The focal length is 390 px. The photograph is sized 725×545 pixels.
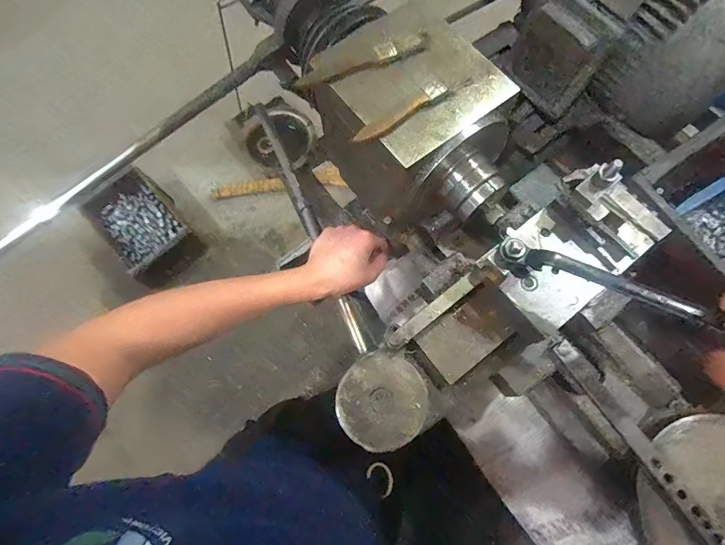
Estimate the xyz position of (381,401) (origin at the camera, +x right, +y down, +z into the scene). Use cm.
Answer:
(2.2, 14.4, 43.5)

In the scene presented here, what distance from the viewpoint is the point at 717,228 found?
0.588m

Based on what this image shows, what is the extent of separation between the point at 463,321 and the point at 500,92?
258 mm

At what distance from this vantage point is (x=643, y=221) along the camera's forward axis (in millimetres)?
412

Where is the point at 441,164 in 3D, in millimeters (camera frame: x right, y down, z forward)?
(88, -119, 421)

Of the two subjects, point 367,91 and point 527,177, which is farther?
point 527,177

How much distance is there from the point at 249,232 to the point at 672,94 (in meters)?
1.352

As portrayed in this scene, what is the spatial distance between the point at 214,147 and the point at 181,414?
990mm

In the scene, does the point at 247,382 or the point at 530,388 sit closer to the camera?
the point at 530,388

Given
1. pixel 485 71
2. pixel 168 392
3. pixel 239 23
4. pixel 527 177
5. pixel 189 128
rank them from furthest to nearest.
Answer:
pixel 189 128, pixel 168 392, pixel 239 23, pixel 527 177, pixel 485 71

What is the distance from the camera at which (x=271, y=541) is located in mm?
288

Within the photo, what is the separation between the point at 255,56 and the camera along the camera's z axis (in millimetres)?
526

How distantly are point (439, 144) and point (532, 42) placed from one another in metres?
0.296

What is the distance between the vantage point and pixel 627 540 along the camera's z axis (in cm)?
46.4

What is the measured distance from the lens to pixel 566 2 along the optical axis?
47.6cm

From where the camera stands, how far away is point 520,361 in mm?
460

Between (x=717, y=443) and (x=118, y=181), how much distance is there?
5.479 ft

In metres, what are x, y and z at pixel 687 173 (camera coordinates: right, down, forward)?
(0.589, -0.179, 0.672)

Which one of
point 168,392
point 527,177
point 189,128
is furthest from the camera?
point 189,128

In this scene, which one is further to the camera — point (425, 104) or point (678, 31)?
point (678, 31)

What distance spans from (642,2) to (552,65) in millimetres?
117

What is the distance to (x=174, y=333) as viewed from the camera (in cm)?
37.9

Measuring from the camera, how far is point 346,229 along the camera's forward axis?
0.479 meters
